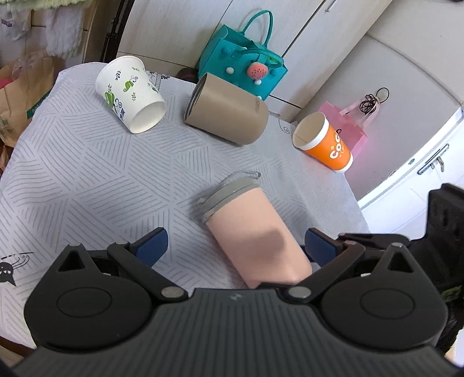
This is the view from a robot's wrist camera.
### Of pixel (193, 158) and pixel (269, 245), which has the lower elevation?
pixel (193, 158)

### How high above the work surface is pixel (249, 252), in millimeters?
39 millimeters

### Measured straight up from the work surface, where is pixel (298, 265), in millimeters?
56 millimeters

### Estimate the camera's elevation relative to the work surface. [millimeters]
178 millimeters

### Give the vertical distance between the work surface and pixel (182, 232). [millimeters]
0 millimeters

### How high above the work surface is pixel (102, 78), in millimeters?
40 millimeters

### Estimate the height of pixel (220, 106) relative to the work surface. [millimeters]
54 millimeters

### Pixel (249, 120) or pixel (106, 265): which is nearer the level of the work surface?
pixel (249, 120)

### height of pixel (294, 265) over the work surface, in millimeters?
56 millimeters

